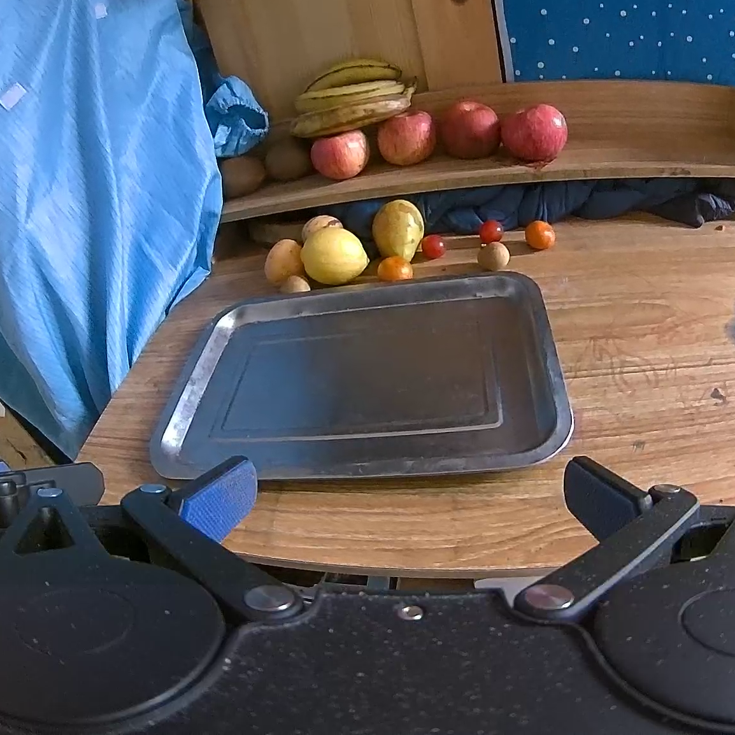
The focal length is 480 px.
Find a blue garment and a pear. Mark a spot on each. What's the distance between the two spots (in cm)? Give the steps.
Blue garment: at (55, 162), depth: about 34.4 cm
Pear: at (399, 229), depth: about 46.3 cm
Offset in the image plane: about 34.0 cm
Depth offset = 46.3 - 34.4 = 11.9 cm
Total distance = sqrt(offset in the image plane^2 + depth offset^2) = sqrt(34.0^2 + 11.9^2) = 36.0 cm
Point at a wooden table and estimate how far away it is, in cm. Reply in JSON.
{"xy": [692, 366], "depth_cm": 31.3}
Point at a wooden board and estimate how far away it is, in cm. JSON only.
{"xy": [328, 3], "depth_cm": 45.7}
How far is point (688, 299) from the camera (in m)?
0.367
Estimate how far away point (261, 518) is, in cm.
28.7
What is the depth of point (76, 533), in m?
0.061
